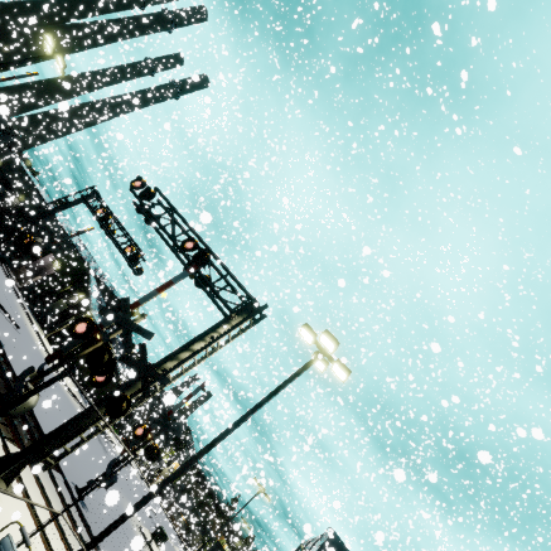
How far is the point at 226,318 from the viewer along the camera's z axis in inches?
596

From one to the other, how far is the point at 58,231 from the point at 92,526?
153 ft

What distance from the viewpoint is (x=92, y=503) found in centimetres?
2278

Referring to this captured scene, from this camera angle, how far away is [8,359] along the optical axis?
21.8m

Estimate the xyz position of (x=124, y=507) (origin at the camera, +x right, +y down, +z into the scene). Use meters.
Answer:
(-12.55, 18.92, 36.88)

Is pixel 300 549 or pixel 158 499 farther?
pixel 300 549

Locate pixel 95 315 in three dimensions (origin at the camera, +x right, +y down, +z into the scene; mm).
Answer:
(-22646, 4554, 52959)

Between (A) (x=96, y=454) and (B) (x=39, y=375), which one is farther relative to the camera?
(A) (x=96, y=454)

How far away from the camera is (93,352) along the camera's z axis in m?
12.5

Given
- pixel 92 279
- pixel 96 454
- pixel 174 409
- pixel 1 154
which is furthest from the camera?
pixel 1 154

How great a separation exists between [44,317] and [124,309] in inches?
1955

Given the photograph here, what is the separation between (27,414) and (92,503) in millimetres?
6265

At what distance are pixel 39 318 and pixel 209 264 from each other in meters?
48.6

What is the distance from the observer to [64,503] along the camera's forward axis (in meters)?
16.9

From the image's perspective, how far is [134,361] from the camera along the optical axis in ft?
44.4

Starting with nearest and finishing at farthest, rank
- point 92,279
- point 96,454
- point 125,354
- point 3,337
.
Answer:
1. point 125,354
2. point 3,337
3. point 96,454
4. point 92,279

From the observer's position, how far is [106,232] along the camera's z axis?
94.8ft

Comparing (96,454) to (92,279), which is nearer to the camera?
(96,454)

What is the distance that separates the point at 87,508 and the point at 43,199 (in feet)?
168

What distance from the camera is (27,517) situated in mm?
12497

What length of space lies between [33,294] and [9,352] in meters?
29.5

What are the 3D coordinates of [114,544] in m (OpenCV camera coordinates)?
(-8.04, 13.19, 22.41)

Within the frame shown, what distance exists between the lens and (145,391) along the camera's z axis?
516 inches
